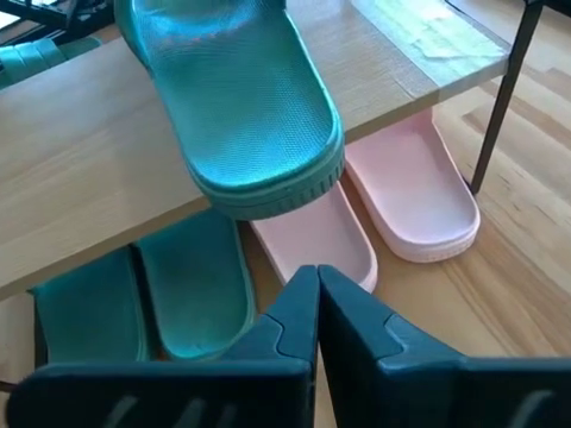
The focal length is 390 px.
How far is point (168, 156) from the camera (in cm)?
23.1
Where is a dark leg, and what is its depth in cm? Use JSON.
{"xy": [509, 77], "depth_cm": 23.1}
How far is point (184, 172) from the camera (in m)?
0.221
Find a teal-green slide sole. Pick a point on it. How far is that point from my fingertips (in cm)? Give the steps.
Where the fingertips would meet: pixel (320, 280), depth ~ 10.9 cm
Teal-green slide sole: pixel (219, 48), depth ~ 23.8 cm
Ahead = object depth - fingertip depth = 23.8 - 10.9 = 12.9 cm
Right of the fingertips ~ -5.0 cm
Down from the fingertips ~ -12.2 cm
Straight-line distance = sqrt(ahead**2 + right**2 + down**2) = sqrt(12.9**2 + (-5.0)**2 + (-12.2)**2) = 18.4 cm
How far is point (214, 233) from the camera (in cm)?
34.4
